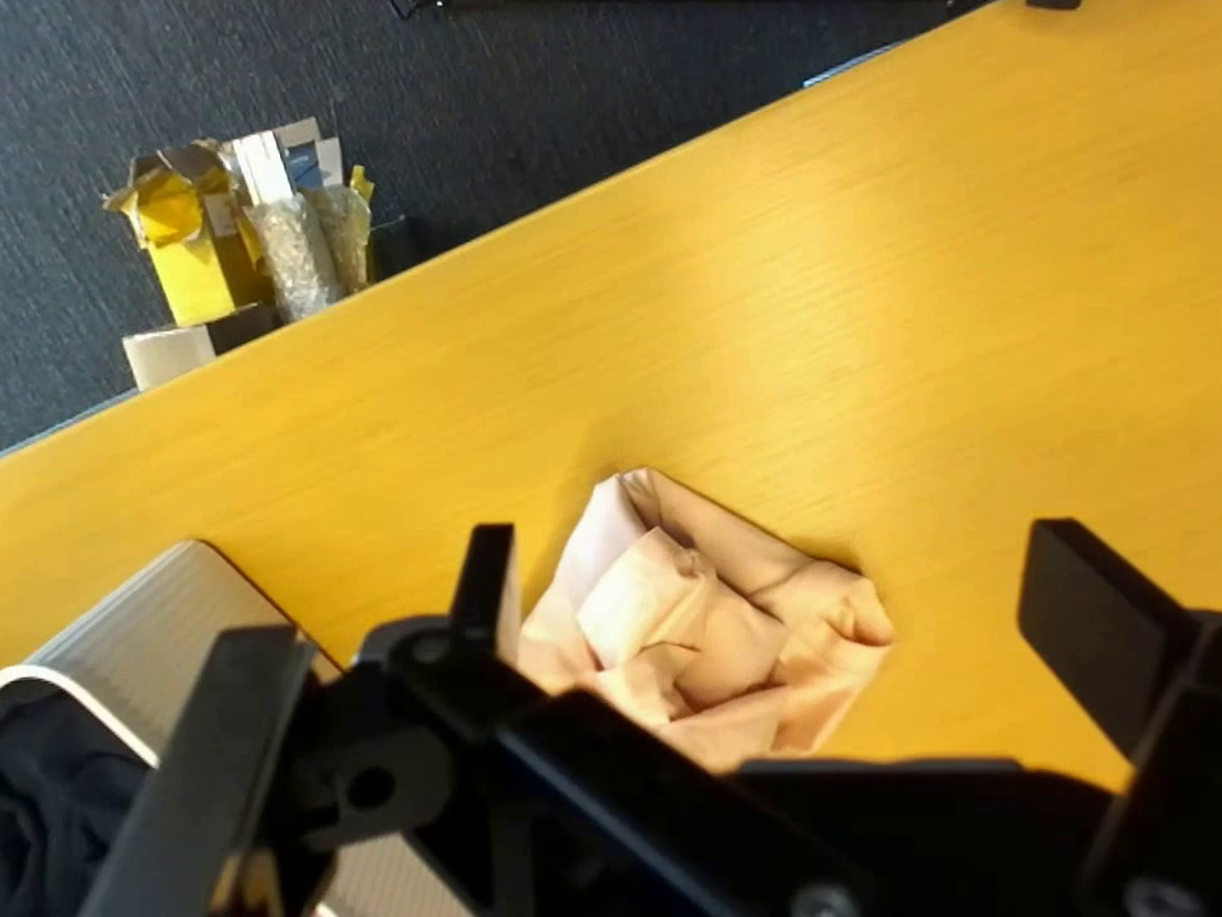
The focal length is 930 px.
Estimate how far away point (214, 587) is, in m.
0.510
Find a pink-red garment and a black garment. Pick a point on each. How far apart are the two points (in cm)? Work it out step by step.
Pink-red garment: at (718, 632), depth ≈ 48.1 cm
Black garment: at (23, 791), depth ≈ 52.1 cm
Difference across the image ≈ 39.4 cm
Depth difference = 52.1 - 48.1 = 4.0 cm
Distance = √(difference across the image² + depth difference²) = √(39.4² + 4.0²) = 39.6 cm
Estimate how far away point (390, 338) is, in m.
0.499
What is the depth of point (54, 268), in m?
1.261
